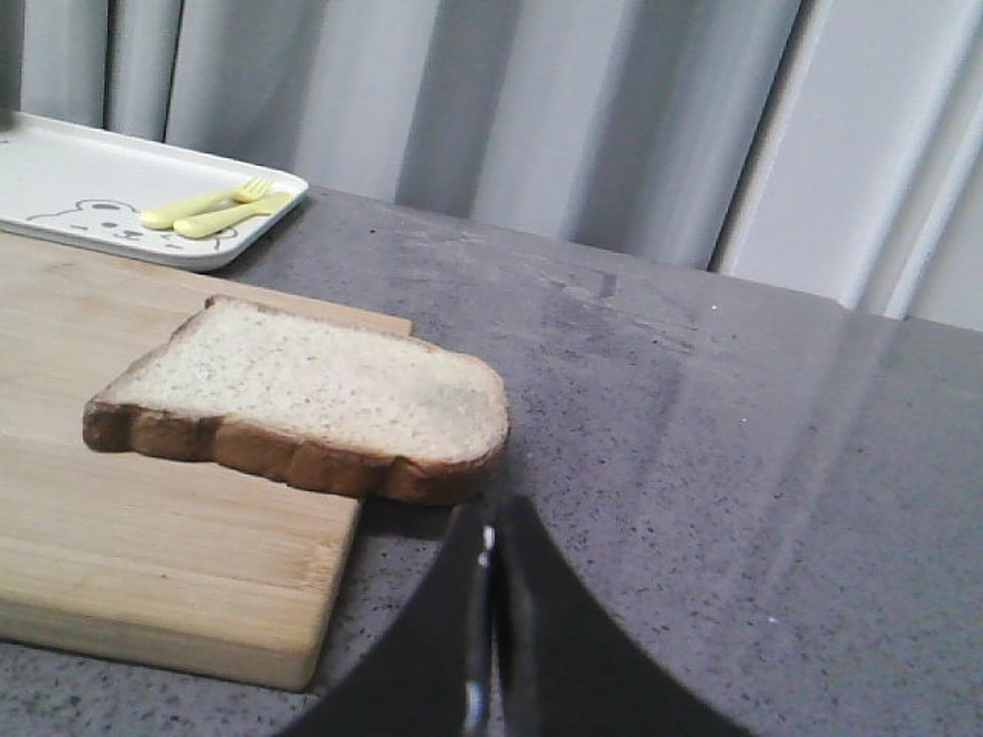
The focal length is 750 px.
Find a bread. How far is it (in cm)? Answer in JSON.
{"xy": [318, 406], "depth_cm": 27.4}
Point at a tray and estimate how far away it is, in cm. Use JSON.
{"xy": [77, 183], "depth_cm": 54.6}
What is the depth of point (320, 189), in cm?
70.4
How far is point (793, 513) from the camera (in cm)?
34.4
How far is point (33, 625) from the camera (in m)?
0.191
